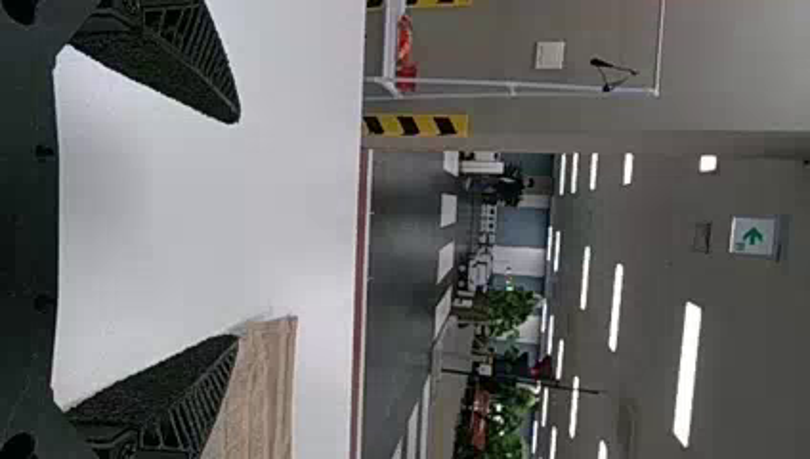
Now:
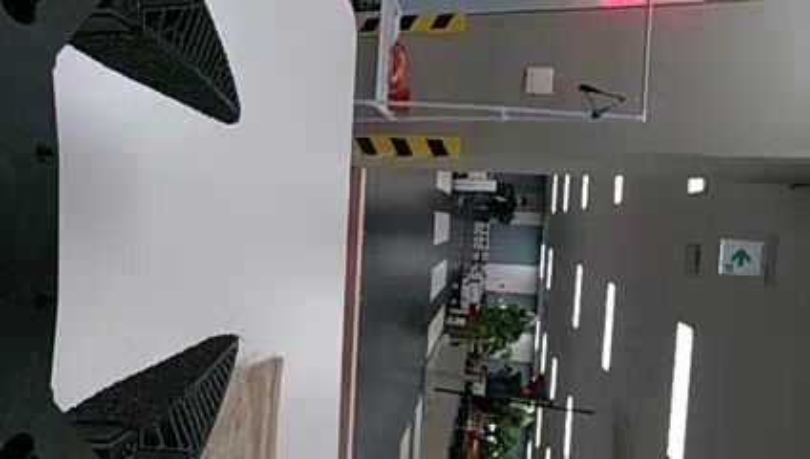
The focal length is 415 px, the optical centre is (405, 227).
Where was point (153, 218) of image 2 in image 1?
[167, 165]
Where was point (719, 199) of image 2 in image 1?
[731, 178]
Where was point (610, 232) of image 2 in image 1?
[618, 213]
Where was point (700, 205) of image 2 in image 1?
[711, 184]
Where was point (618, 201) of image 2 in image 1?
[627, 182]
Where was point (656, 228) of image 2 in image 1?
[665, 208]
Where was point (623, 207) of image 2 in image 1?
[632, 187]
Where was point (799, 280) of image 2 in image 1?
out of view
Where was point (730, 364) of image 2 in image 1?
[739, 343]
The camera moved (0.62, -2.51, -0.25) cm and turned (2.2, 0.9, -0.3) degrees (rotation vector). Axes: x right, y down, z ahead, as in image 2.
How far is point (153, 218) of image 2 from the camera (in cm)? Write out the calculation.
In image 1: (167, 165)
Lens distortion: small
Corrected for the turn = (167, 165) rotated by (-2.2, -0.9, 0.3) degrees = (160, 179)
Shift in y = 179 − 218 = -39 px
Pixels from centre = 179 − 227 = -48 px
Depth = (focal length × move down − pixels from centre × move ahead) ÷ shift = (415 × (-2.51) − (-48) × (-0.25)) ÷ (-39) = (-1041.65 − 12) ÷ (-39) = -1053.65 ÷ (-39) = 27.0 cm
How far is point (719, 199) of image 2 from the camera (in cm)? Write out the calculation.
In image 1: (731, 178)
Lens distortion: small
Corrected for the turn = (731, 178) rotated by (-2.2, -0.9, 0.3) degrees = (720, 196)
Shift in y = 196 − 199 = -3 px, too small to triangulate
Depth by eye ≈ 323.5 cm
